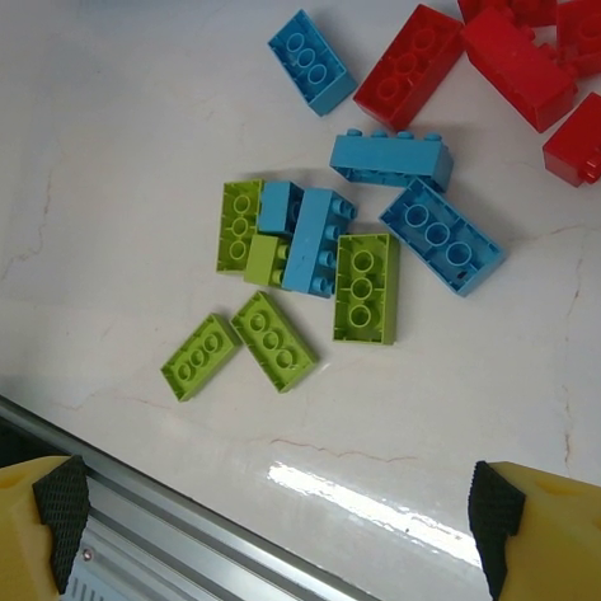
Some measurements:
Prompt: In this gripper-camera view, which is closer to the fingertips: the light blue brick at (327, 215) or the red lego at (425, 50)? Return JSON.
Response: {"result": "light blue brick"}

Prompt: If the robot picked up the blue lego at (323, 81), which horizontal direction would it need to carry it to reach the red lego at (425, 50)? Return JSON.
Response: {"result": "right"}

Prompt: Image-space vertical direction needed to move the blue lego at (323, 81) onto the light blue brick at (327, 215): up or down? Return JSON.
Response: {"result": "down"}

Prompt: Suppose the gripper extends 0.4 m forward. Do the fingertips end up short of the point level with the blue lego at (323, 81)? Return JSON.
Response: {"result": false}

